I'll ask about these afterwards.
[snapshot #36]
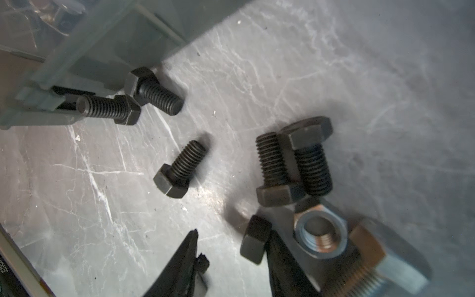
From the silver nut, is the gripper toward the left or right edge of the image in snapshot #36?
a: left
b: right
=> a: left
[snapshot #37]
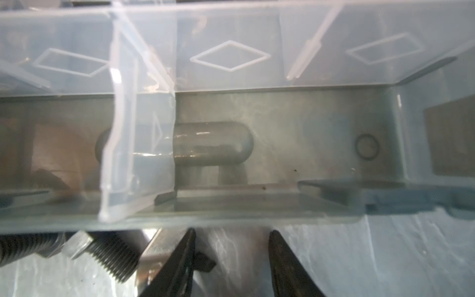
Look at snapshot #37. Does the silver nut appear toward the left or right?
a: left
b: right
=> a: left
